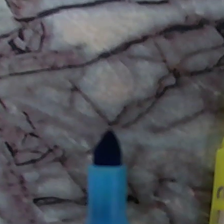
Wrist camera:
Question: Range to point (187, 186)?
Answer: approx. 0.122 m

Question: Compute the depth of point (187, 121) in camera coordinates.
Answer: approx. 0.127 m

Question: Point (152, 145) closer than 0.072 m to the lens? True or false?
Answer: false

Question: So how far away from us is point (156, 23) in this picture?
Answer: approx. 0.137 m

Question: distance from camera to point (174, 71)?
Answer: approx. 0.132 m

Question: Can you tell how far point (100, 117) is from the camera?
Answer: approx. 0.130 m

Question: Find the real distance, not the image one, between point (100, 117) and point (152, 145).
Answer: approx. 0.022 m

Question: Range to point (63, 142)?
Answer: approx. 0.128 m

